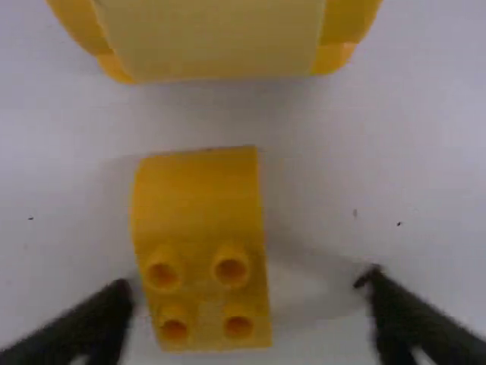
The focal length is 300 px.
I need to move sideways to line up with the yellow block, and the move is 1 cm to the left.
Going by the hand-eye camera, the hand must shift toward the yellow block up.
